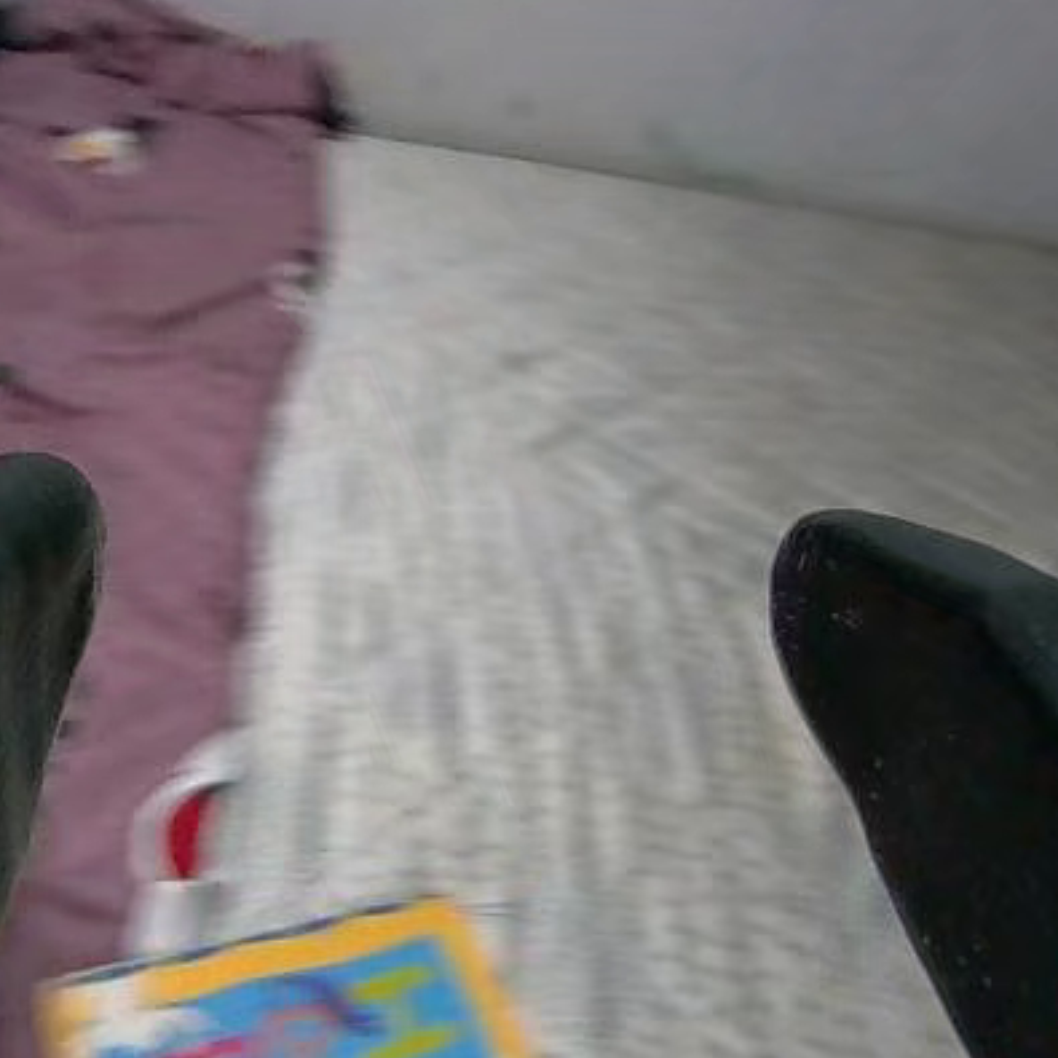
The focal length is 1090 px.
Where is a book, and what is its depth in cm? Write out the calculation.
Position in the image: (293, 1019)
Endpoints: (46, 1001), (510, 1001)
Span in the image = 510 − 46 = 464 px
Real span ≈ 19.6 cm
Distance from the camera = focal length × real span ÷ span in the image = 1090 × 19.6 ÷ 464 = 46.0 cm
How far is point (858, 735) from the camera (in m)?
0.089
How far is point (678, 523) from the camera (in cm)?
80.4
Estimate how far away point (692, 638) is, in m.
0.700
